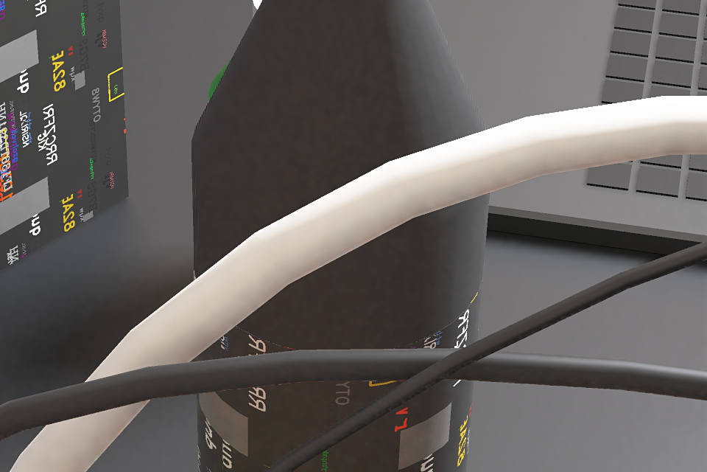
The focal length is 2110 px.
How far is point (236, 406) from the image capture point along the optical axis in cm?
54.8

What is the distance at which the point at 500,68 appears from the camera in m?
0.875

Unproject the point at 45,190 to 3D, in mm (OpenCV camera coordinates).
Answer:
(-114, -17, 779)

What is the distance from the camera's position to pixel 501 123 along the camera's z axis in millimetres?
844

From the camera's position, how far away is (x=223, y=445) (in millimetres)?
562

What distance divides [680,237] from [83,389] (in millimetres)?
468

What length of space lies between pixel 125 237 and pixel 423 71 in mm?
319

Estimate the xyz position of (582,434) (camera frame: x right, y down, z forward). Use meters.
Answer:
(0.078, 0.068, 0.722)

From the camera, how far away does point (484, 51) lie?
885 mm

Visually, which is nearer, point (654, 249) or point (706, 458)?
point (706, 458)

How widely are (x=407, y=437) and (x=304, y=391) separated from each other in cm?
3.3

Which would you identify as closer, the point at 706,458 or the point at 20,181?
the point at 706,458

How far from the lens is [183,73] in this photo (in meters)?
0.887

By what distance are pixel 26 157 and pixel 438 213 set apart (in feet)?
0.956

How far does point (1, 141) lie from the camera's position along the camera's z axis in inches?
29.51

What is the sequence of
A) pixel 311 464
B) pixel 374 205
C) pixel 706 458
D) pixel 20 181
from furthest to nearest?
pixel 20 181 > pixel 706 458 > pixel 311 464 > pixel 374 205

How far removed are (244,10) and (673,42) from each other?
18.7 cm

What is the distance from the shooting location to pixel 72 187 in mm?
790

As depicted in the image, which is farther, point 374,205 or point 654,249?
point 654,249

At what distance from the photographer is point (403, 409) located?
21.29 inches

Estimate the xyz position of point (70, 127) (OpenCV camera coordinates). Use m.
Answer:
(-0.104, -0.040, 0.774)

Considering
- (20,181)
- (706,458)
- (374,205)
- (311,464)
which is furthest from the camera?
(20,181)

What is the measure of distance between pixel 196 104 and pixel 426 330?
360mm
